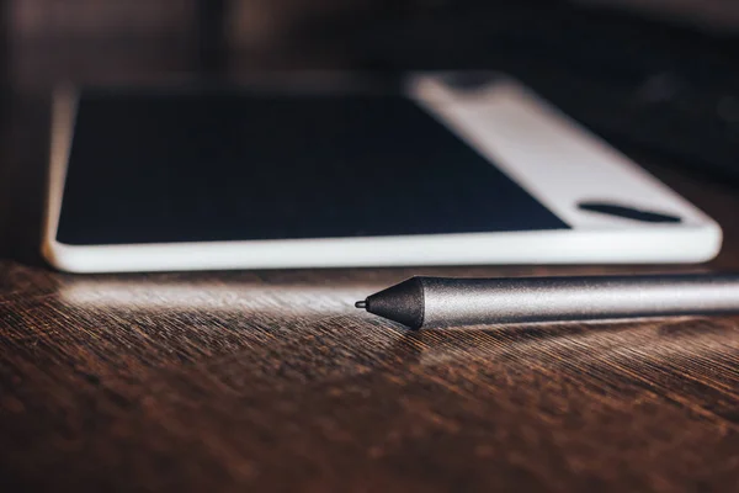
The overall length of the oval slot on tablet near column 628, row 212 works out to three centimetres.
Of the black pen tip cone near column 399, row 303 and the oval slot on tablet near column 628, row 212, the shallower in depth is the black pen tip cone.
Going straight from the black pen tip cone near column 399, row 303 to the oval slot on tablet near column 628, row 212 covers nine centimetres.
Edge to edge, the black pen tip cone near column 399, row 303 spans one centimetre.
